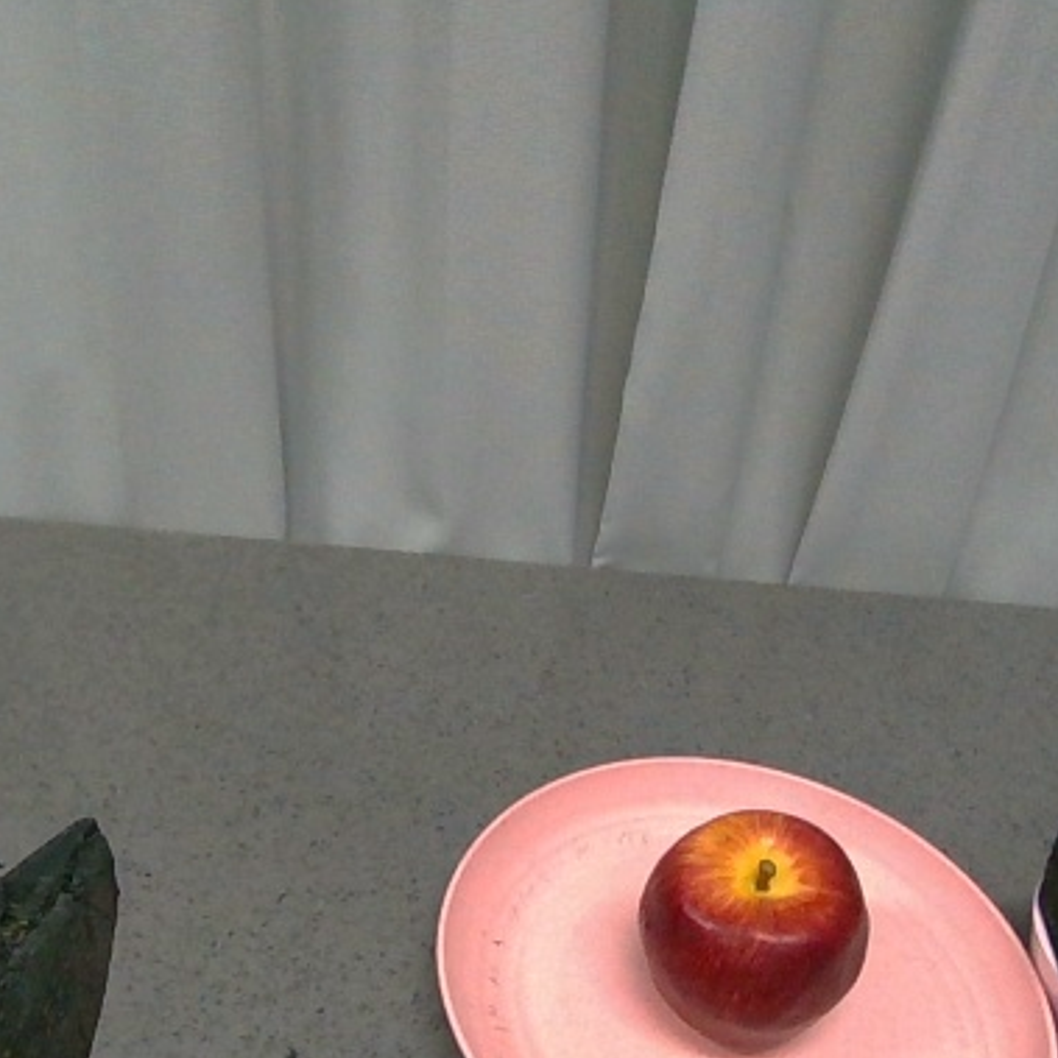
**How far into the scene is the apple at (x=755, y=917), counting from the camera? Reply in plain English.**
From where the picture was taken, the apple at (x=755, y=917) is about 0.378 m away.

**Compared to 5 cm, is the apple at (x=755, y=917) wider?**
Yes

